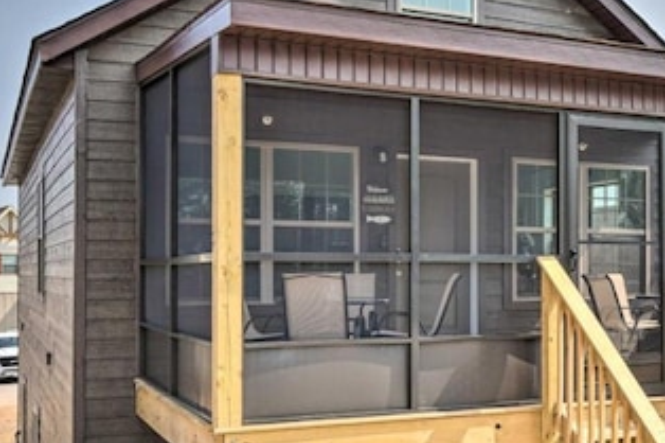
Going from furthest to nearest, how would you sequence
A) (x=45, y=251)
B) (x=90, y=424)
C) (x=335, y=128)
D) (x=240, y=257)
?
(x=45, y=251) → (x=90, y=424) → (x=335, y=128) → (x=240, y=257)

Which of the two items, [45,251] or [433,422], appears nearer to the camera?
[433,422]

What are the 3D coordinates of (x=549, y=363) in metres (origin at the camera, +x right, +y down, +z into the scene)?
(1.44, 0.95, 6.18)

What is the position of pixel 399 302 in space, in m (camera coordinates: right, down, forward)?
(0.44, 0.52, 6.18)

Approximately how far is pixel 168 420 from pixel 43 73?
3.47 m

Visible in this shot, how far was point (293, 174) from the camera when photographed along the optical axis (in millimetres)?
7955

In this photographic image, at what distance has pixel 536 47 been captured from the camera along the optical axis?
626 centimetres

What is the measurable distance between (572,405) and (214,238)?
2.54m

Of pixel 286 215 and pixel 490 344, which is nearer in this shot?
pixel 490 344

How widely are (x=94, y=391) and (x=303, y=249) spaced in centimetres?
238

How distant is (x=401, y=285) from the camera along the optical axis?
6144 mm

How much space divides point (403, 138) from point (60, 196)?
4996 mm

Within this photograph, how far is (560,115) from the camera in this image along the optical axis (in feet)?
21.7

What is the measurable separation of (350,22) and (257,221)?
232 cm

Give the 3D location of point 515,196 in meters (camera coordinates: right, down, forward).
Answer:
(1.40, -0.20, 7.16)

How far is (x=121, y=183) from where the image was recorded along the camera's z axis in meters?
8.37

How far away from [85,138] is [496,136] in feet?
11.3

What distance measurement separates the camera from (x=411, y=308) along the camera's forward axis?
6.03 m

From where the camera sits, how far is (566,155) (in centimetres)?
656

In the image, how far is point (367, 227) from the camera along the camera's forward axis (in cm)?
663

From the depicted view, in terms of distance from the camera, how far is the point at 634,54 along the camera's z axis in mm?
6585

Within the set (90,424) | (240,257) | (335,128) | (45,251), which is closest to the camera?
(240,257)

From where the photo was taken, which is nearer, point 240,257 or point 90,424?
point 240,257
